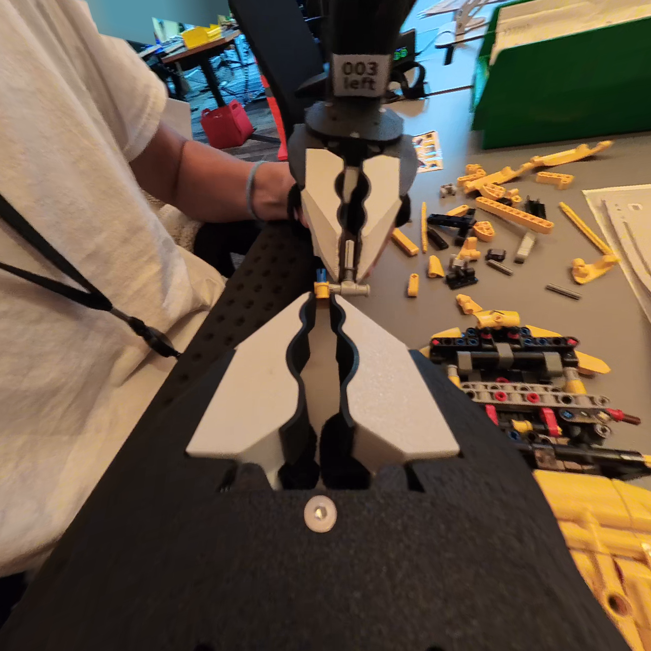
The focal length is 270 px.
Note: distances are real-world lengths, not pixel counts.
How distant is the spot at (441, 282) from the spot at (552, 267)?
9.0 cm
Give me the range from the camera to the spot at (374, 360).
9.1 cm
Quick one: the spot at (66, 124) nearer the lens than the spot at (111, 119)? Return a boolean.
true
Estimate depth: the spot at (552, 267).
23.5 cm
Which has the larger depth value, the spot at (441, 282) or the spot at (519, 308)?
the spot at (441, 282)
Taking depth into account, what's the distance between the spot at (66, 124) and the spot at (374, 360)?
28.4 cm
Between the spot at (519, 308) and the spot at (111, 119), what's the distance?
41.8 cm
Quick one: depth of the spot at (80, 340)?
21.9 cm
